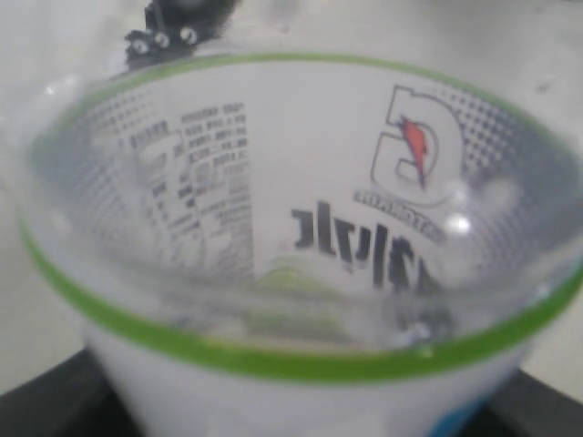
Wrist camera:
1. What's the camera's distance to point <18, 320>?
216 mm.
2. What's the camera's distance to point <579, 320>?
223 mm.
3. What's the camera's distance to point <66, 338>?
210 mm.
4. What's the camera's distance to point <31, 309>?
221 mm.
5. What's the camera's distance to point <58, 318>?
218 mm.
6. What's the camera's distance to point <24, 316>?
218 mm.
